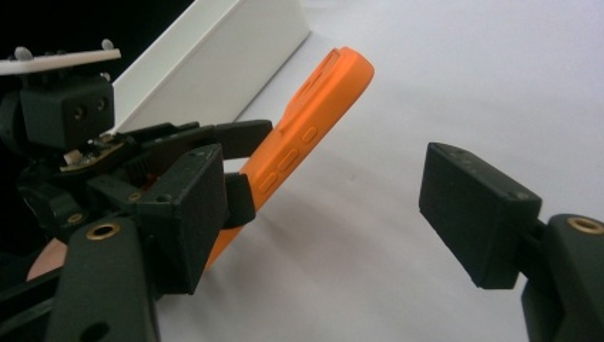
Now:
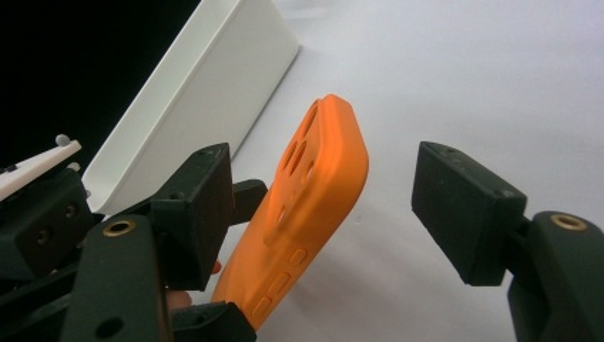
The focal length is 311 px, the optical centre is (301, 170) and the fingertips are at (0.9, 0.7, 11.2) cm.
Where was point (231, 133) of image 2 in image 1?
[238, 95]
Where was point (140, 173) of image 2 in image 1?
[147, 114]
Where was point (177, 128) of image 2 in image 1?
[189, 80]
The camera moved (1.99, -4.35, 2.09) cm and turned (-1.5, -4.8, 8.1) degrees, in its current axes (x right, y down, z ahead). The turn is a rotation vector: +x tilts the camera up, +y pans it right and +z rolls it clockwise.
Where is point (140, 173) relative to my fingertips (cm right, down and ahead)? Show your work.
Same point in image 1: (147, 114)
Lens distortion: small
Corrected for the turn = (147, 114) rotated by (1.5, 4.8, -8.1) degrees = (171, 128)
Disparity in y = 128 - 173 = -45 px
Pixels from centre = 128 - 170 = -42 px
Depth = (focal length · move down - pixels from centre · move ahead) / disparity = (311 · (-4.35) - (-42) · 2.09) / (-45) = (-1352.85 - (-87.78)) / (-45) = -1265.07 / (-45) = 28.1 cm
Right of the camera = (x - centre x) · depth / focal length = (140 - 301) · 28.1 / 311 = -14.5 cm
Down from the camera = (y - centre y) · depth / focal length = (173 - 170) · 28.1 / 311 = 0.3 cm
Offset = (right, down, depth) - fingertips = (-14.5, 0.3, 28.1) - (0.9, 0.7, 11.2) = (-15.4, -0.4, 16.9) cm
Is that point where the fingertips would close? no
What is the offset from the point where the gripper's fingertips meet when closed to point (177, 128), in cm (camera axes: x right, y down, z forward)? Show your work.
Same point in image 1: (189, 80)
Lens distortion: small
Corrected for the turn = (189, 80) rotated by (1.5, 4.8, -8.1) degrees = (205, 88)
Disparity in y = 88 - 128 = -40 px
Pixels from centre = 88 - 170 = -82 px
Depth = (focal length · move down - pixels from centre · move ahead) / disparity = (311 · (-4.35) - (-82) · 2.09) / (-40) = (-1352.85 - (-171.38)) / (-40) = -1181.47 / (-40) = 29.5 cm
Right of the camera = (x - centre x) · depth / focal length = (177 - 301) · 29.5 / 311 = -11.8 cm
Down from the camera = (y - centre y) · depth / focal length = (128 - 170) · 29.5 / 311 = -4.0 cm
Offset = (right, down, depth) - fingertips = (-11.8, -4.0, 29.5) - (0.9, 0.7, 11.2) = (-12.7, -4.7, 18.3) cm
Is that point where the fingertips would close? no
